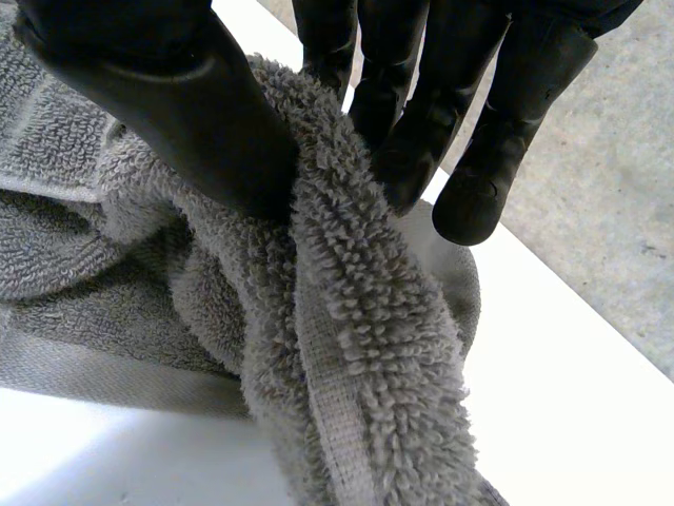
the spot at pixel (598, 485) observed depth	11.6 in
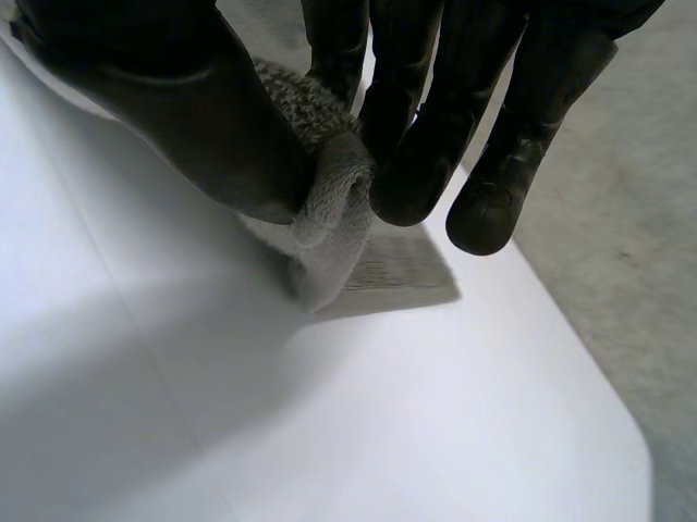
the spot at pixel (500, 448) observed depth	13.3 in
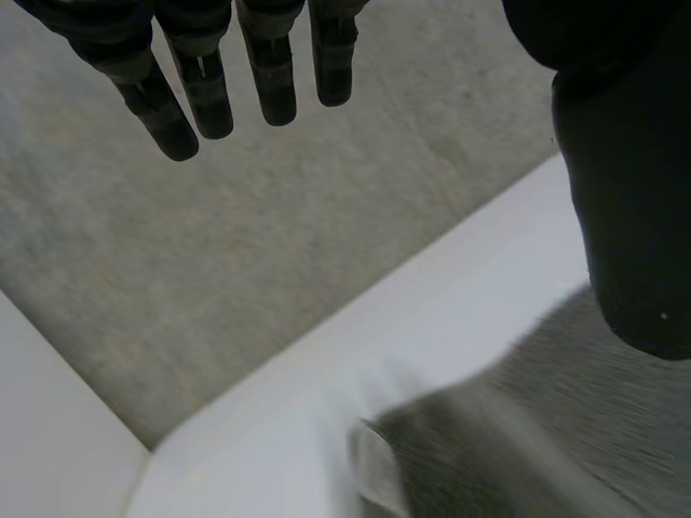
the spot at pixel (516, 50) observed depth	24.6 in
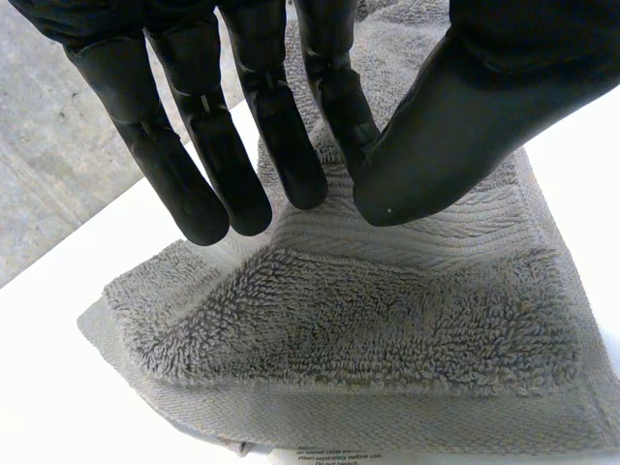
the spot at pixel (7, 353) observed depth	17.3 in
